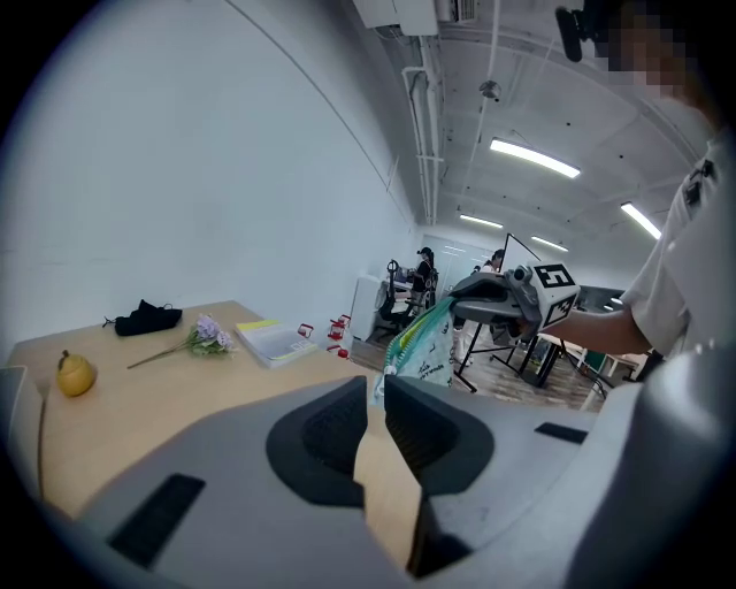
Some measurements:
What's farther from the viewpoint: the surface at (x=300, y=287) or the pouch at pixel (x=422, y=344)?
The surface at (x=300, y=287) is further away.
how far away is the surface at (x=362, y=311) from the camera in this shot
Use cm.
Around 230.3cm.
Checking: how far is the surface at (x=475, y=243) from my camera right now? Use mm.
Somewhere near 4348mm.
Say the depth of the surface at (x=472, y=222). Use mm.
The surface at (x=472, y=222) sits about 4271mm away.
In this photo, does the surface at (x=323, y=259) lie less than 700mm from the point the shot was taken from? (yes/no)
no
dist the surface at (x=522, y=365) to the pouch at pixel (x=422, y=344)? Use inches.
It comes to 122.0in.
